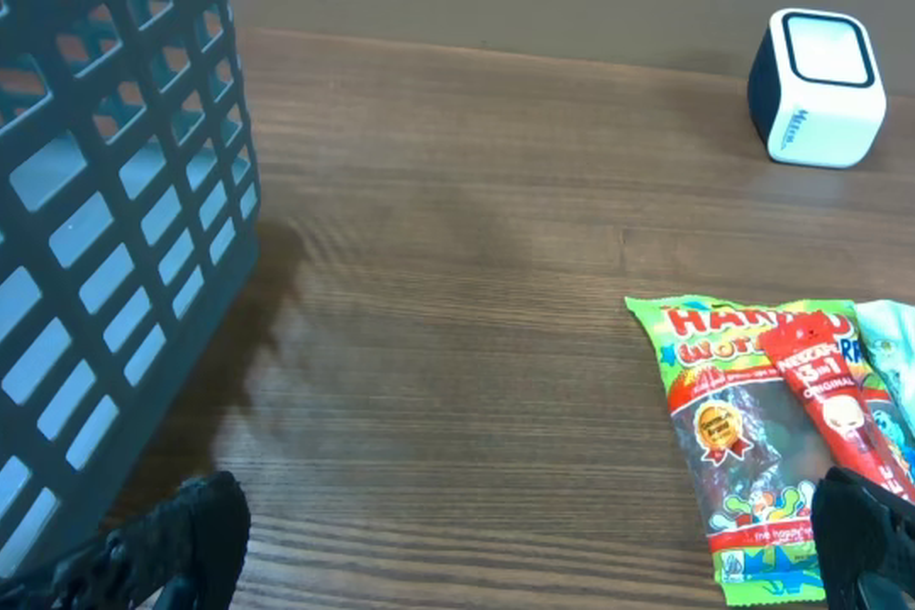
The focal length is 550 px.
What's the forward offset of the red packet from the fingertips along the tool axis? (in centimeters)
That'd be 16.7 centimeters.

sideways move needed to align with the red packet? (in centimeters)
From here, 13.4 centimeters right.

